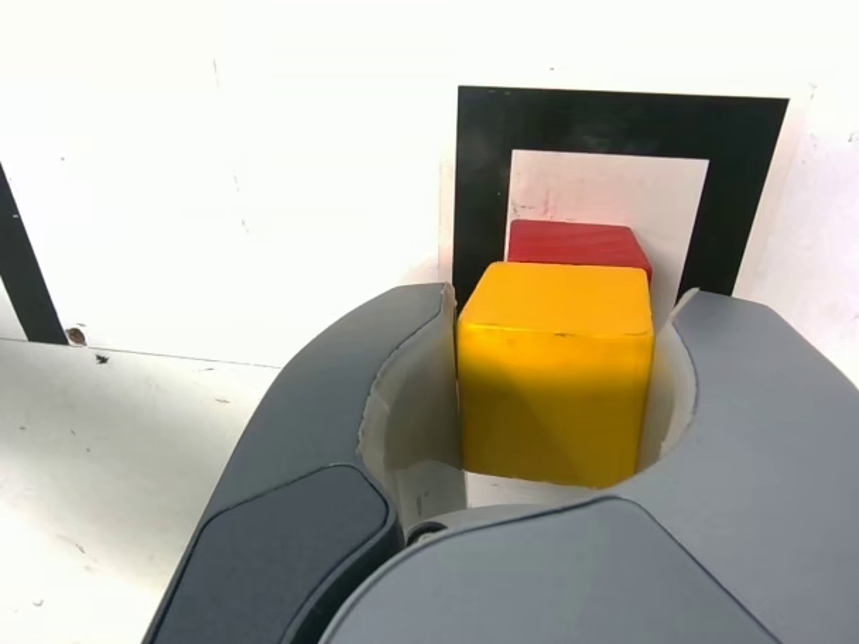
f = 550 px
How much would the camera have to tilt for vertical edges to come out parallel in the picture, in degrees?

61

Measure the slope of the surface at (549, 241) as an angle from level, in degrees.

87

